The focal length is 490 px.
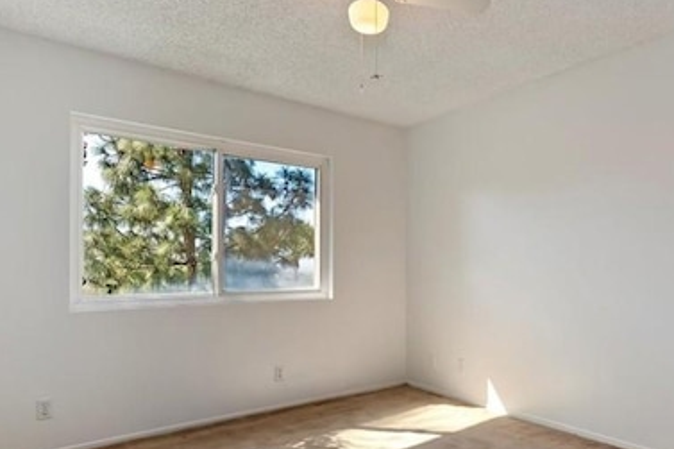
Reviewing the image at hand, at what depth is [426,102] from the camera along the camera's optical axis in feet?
13.7

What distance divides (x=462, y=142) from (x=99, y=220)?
285 cm

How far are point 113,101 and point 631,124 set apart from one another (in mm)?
3419

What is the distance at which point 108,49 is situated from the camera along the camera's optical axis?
11.6 feet

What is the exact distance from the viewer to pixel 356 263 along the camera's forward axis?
4.59 metres

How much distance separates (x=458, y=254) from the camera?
13.9 ft

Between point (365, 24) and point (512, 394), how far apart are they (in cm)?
294

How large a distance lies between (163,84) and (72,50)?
537mm

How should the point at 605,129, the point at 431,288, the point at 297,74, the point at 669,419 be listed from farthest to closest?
the point at 431,288, the point at 297,74, the point at 605,129, the point at 669,419

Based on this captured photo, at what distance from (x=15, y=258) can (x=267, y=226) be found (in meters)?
1.65

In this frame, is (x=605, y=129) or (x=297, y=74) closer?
(x=605, y=129)

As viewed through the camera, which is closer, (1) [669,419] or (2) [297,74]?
(1) [669,419]

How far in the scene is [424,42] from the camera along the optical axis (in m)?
3.07

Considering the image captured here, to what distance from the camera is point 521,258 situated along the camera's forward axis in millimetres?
3645

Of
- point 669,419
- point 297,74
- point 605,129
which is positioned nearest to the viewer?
point 669,419

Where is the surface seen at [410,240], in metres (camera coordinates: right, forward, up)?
(0.77, 4.84, -0.17)

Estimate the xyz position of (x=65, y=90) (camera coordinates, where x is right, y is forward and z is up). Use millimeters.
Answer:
(-1648, 3492, 824)

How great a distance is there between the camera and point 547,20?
271 cm

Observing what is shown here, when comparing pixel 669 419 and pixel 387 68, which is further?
pixel 387 68

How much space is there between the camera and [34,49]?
3417 millimetres

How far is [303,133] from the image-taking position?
14.4ft

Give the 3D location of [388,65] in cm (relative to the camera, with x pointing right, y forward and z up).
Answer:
(39, 345, 109)

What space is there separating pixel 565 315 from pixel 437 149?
6.58 ft
